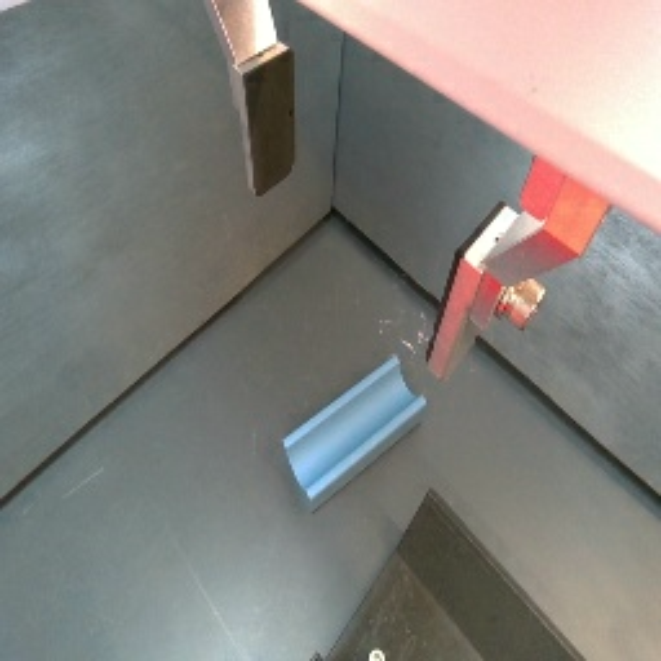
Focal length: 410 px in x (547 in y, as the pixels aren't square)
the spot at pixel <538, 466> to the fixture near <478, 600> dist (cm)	10
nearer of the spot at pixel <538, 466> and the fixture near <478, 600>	fixture near <478, 600>
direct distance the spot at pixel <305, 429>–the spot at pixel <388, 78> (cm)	26
